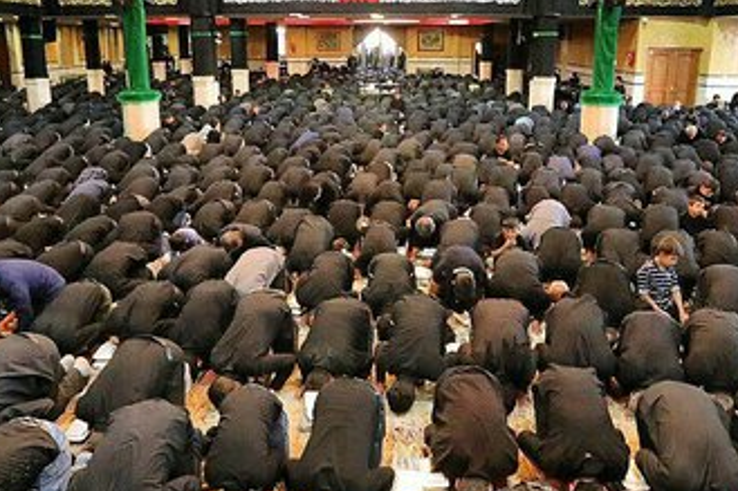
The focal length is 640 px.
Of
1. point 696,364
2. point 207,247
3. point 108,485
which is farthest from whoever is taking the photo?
point 207,247

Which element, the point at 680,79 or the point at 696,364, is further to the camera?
the point at 680,79

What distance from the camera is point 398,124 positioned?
1229 centimetres

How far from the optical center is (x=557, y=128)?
1087cm

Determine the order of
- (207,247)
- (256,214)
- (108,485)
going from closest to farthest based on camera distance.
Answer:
1. (108,485)
2. (207,247)
3. (256,214)

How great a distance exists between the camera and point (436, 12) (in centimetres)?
1359

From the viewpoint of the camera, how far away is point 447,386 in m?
3.68

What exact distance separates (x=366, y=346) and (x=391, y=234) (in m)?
1.73

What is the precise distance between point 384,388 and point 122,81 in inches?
815

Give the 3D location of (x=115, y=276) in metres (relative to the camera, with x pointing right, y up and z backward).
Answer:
(-2.15, -0.25, -5.53)

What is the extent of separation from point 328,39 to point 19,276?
23483 millimetres

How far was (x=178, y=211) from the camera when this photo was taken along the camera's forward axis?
7.25 metres

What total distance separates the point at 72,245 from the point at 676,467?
4921 millimetres

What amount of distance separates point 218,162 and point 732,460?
267 inches

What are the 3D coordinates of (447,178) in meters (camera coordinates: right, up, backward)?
(0.95, 0.83, -7.68)

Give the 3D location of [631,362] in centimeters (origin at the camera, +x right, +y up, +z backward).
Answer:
(171, -74, -422)

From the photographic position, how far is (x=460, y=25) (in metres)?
25.6

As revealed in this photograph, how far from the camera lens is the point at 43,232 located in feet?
20.8

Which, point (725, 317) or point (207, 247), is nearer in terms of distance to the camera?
point (725, 317)

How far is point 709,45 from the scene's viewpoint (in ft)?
52.6

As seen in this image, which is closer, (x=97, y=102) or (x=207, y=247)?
(x=207, y=247)

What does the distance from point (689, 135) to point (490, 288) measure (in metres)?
6.86

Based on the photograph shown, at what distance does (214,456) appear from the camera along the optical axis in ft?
11.1
